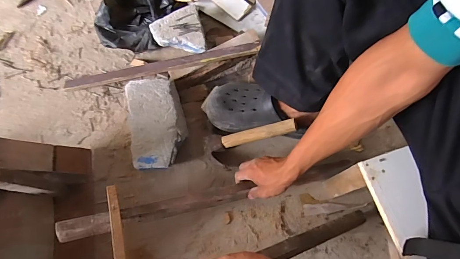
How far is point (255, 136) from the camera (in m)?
0.670
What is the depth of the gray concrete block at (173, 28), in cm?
76.6
